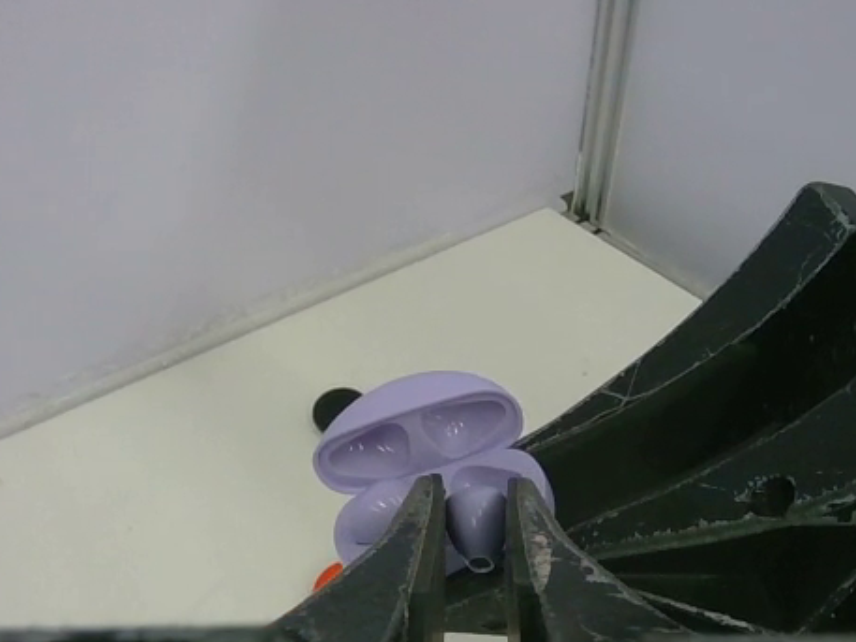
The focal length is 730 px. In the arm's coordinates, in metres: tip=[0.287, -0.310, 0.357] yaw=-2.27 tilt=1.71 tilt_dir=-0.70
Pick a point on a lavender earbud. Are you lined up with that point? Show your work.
Lavender earbud: pixel (478, 547)
Spot straight below the gripper: (476, 515)
Offset right in the image ~ 0.001 m
Offset up in the image ~ -0.004 m
Image right, in the arm's axes = (cos(yaw), sin(yaw)) = (cos(-2.27), sin(-2.27)) = (-0.644, -0.765)
Image up, in the arm's axes = (-sin(yaw), cos(yaw)) = (0.765, -0.644)
Move = offset right * image right + offset up * image up = 0.001 * (-0.644, -0.765) + (-0.004) * (0.765, -0.644) = (-0.004, 0.002) m
Goal = tip + move = (0.287, -0.310) + (-0.004, 0.002) = (0.283, -0.308) m
Distance to move = sqrt((-0.004)**2 + 0.002**2) = 0.004 m
Lined up (within 0.02 m)? 0.004 < 0.02, so yes
